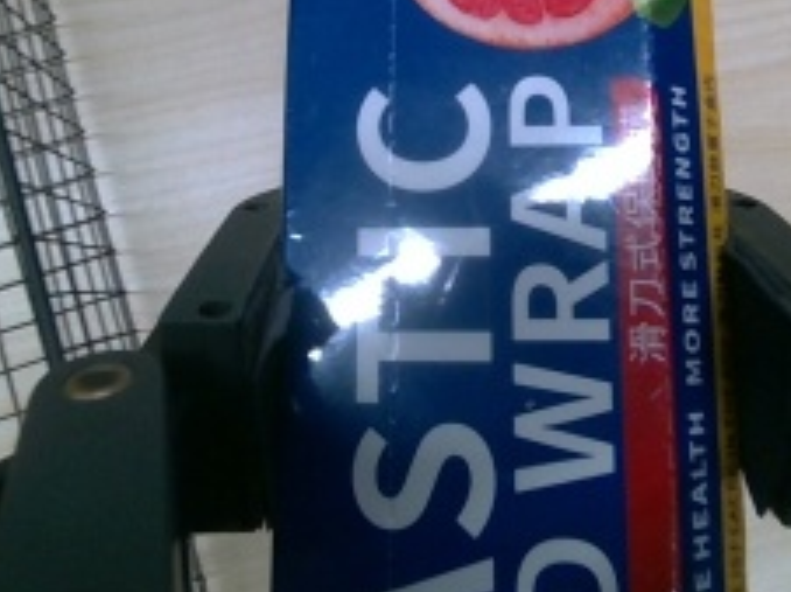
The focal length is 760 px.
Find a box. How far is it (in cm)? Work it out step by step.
Position in the image: (505, 471)
Edges: (288, 192), (722, 192)
Span in the image = 722 − 288 = 434 px
Real span ≈ 4.8 cm
Depth = focal length × real span ÷ span in the image = 760 × 4.8 ÷ 434 = 8.4 cm
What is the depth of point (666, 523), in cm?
7.7
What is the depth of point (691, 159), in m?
0.08
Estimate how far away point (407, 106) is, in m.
0.09
